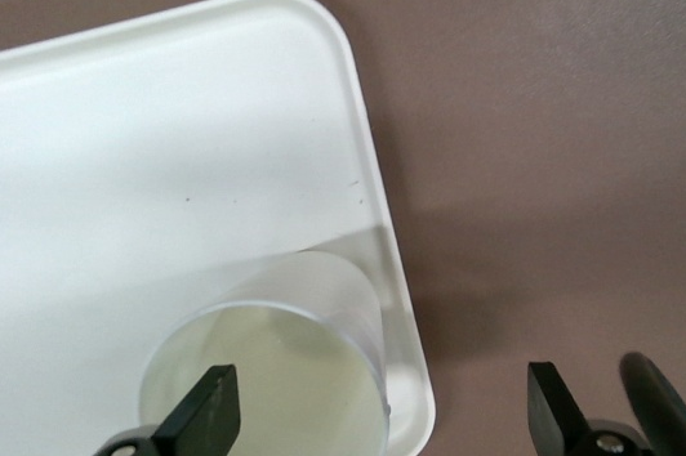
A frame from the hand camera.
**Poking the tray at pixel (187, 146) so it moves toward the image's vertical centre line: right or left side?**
Left.

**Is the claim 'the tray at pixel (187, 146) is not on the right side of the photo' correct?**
Yes.

